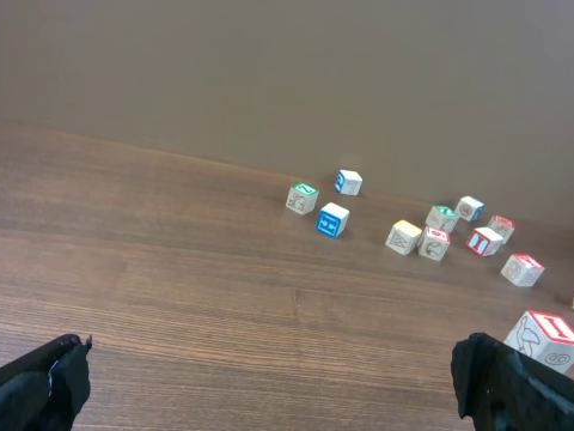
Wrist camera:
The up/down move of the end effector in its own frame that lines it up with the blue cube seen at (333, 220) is 14.8 centimeters down.
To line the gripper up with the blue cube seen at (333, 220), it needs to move 7.0 centimeters to the right.
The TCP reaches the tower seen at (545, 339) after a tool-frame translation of 19.2 centimeters to the right, 12.7 centimeters down and 13.8 centimeters forward.
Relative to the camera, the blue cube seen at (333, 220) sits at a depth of 49.0 centimeters.
